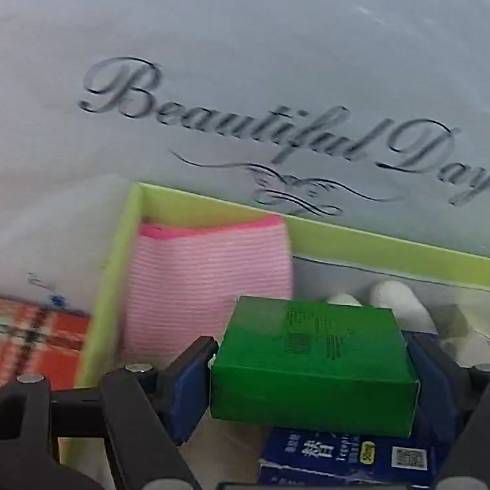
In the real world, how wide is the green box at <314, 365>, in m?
0.053 m
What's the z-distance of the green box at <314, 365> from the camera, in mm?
126 mm
